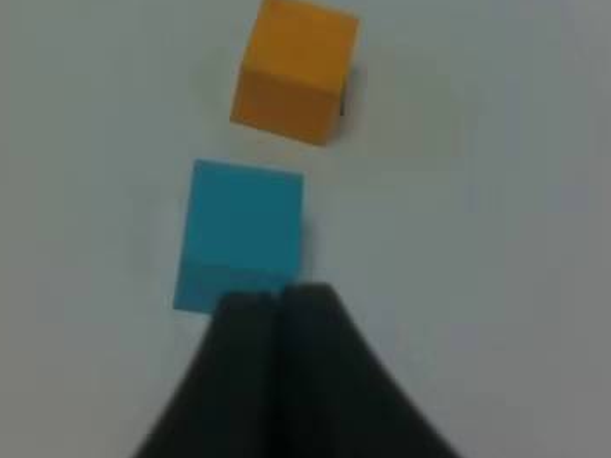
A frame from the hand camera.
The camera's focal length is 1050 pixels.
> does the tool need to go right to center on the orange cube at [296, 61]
yep
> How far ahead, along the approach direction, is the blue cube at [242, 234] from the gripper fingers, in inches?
8.2 inches
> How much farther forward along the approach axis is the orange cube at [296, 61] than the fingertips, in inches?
10.8 inches
